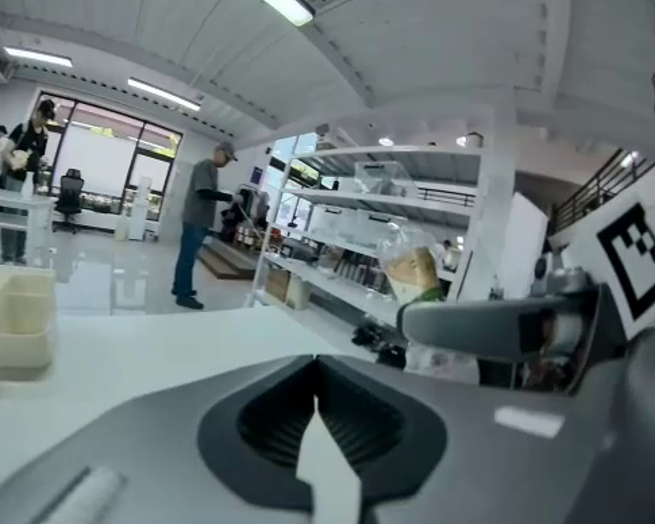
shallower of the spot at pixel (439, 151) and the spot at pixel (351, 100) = the spot at pixel (439, 151)
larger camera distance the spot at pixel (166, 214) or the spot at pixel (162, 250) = the spot at pixel (166, 214)
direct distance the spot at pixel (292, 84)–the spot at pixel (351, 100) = 0.82 meters
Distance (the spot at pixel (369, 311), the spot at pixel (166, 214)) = 4.50 meters
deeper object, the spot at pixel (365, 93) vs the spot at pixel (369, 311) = the spot at pixel (365, 93)
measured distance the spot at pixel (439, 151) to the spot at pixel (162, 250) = 4.29 meters
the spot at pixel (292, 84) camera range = 2.14 meters
